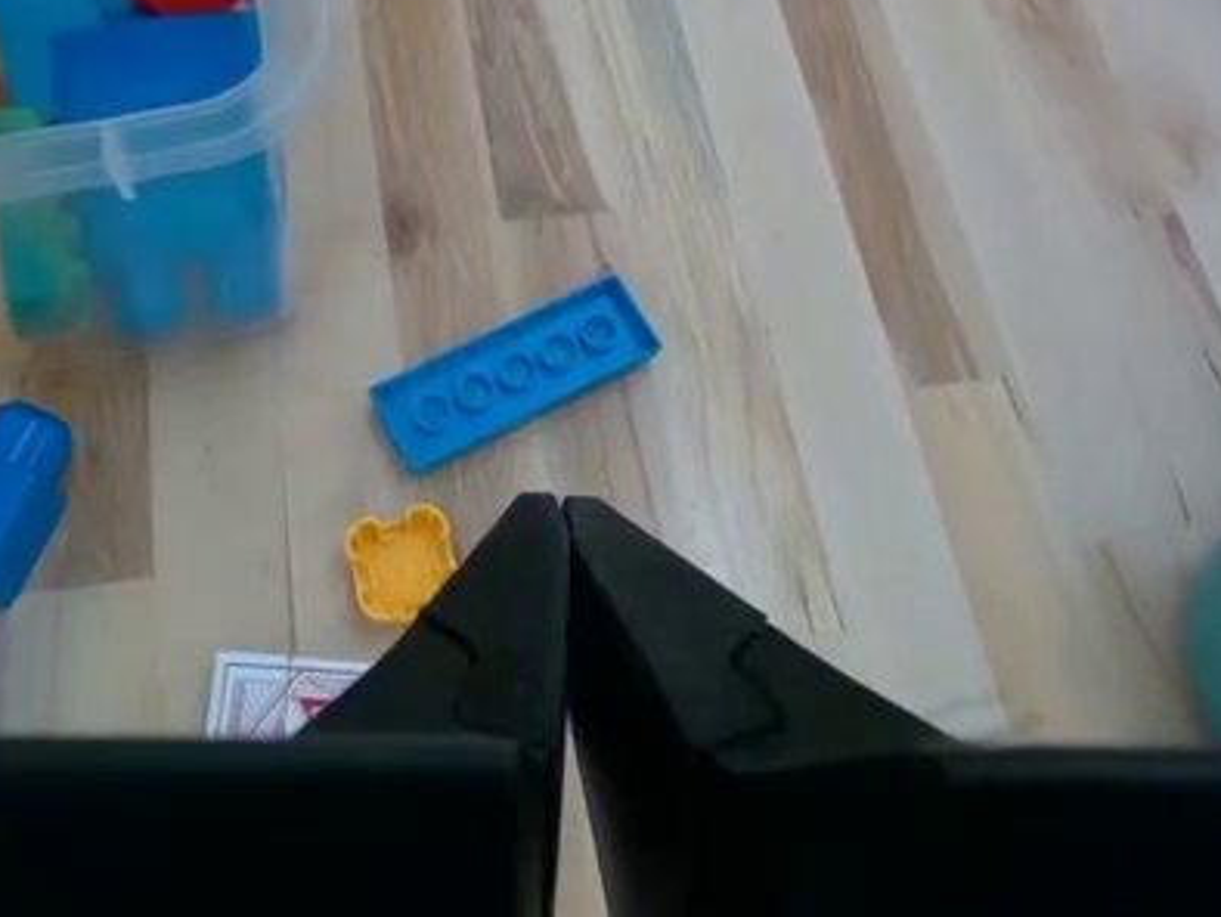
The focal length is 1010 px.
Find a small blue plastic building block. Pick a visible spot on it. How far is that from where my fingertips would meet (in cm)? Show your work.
Where the fingertips would meet: pixel (565, 535), depth ≈ 10.9 cm
Small blue plastic building block: pixel (581, 339), depth ≈ 34.8 cm
Ahead = object depth − fingertip depth = 34.8 − 10.9 = 23.9 cm
Right of the fingertips ≈ 2.8 cm
Down from the fingertips ≈ -2.7 cm
Distance = √(ahead² + right² + down²) = √(23.9² + 2.8² + (-2.7)²) = 24.2 cm
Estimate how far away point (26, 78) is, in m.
0.336
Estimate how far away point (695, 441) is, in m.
0.348
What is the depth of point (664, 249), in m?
0.374
